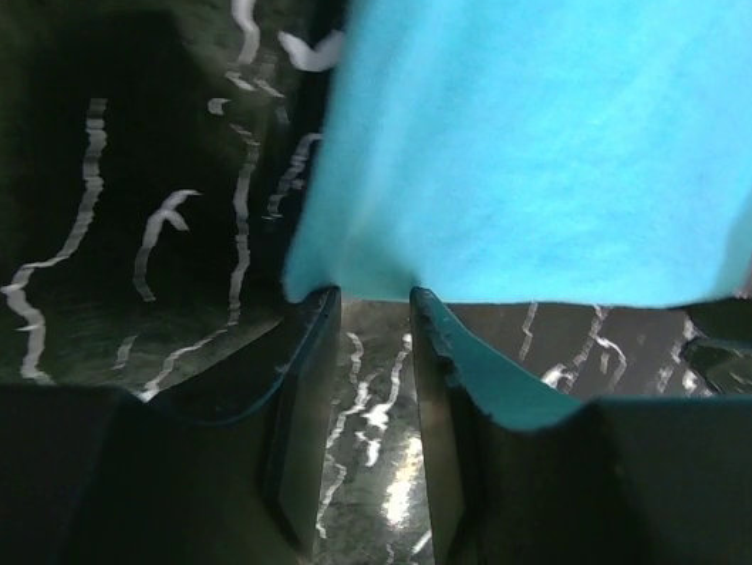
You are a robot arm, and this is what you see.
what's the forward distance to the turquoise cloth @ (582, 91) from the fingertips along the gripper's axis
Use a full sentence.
Measured along the approach axis, the fingertips are short of the turquoise cloth @ (582, 91) by 0.047m.
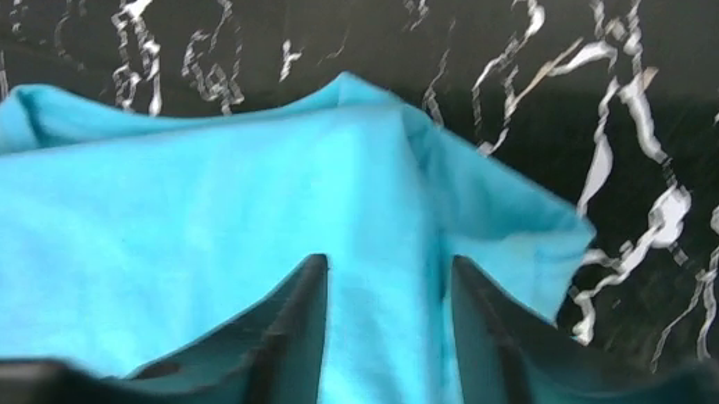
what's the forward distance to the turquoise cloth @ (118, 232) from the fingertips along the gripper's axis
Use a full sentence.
Measured along the approach axis, the fingertips are short of the turquoise cloth @ (118, 232) by 0.062m.
